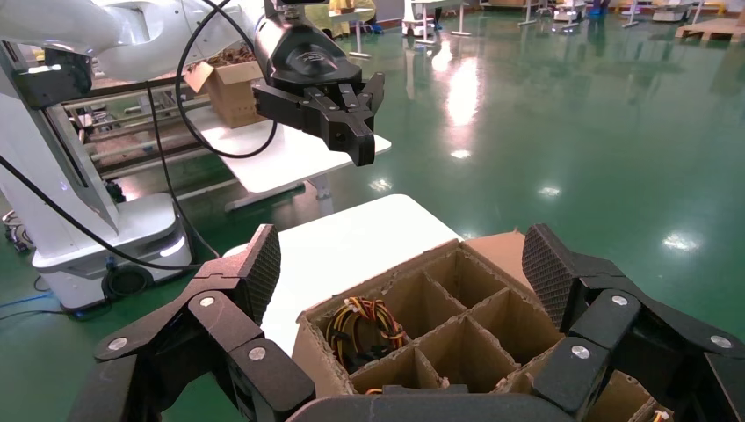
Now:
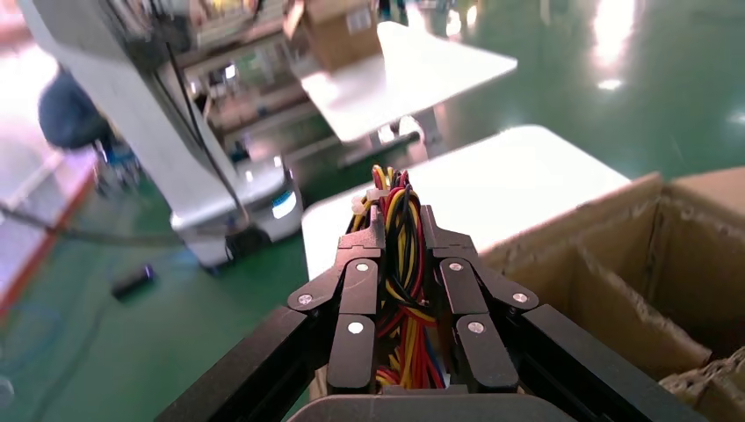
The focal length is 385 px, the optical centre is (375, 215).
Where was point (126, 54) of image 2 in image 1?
[14, 85]
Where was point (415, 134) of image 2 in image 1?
[301, 184]
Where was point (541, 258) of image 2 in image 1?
[407, 276]
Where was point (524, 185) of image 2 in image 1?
[395, 237]
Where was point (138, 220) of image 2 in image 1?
out of view
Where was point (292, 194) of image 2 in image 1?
[181, 235]
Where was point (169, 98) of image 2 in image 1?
[56, 136]
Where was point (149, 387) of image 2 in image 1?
out of view
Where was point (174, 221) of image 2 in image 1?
[36, 261]
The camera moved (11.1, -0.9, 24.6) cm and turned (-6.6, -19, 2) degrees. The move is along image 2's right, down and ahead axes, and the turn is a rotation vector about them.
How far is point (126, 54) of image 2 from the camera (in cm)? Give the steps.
In image 1: (14, 85)
Lens distortion: small
Without the rotation = (14, 85) rotated by (6.6, 19, -2) degrees = (190, 75)
Parallax in x = 190 - 126 = 64 px
Pixels from centre = 190 - 375 = -185 px
Depth = (focal length * move right - pixels from centre * move ahead) / parallax = (385 * 11.1 - (-185) * 24.6) / 64 = (4273.5 - (-4551)) / 64 = 8824.5 / 64 = 137.9 cm
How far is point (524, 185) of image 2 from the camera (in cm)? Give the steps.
In image 1: (395, 237)
Lens distortion: small
Without the rotation = (395, 237) rotated by (6.6, 19, -2) degrees = (531, 189)
Parallax in x = 531 - 524 = 7 px, too small to triangulate
Depth by eye: about 72.0 cm
